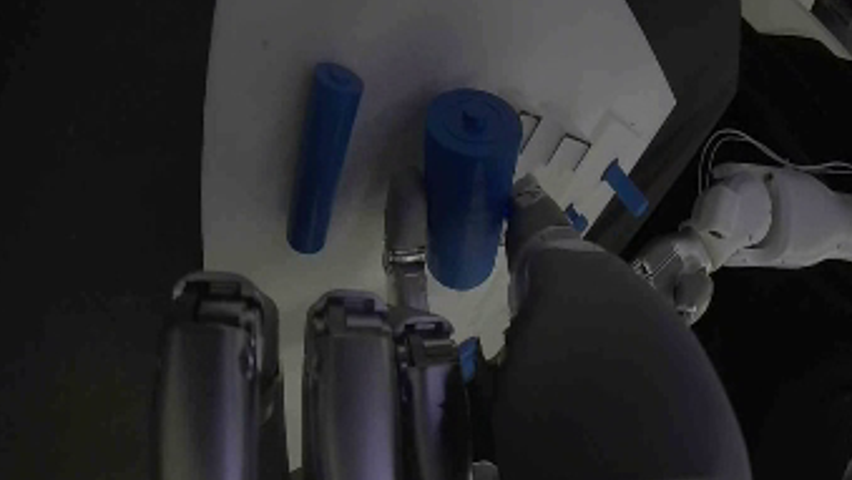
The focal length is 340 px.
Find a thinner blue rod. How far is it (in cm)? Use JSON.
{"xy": [320, 154], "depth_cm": 8.8}
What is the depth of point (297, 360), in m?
0.162
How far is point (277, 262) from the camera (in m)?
0.118
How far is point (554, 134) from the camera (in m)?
0.165
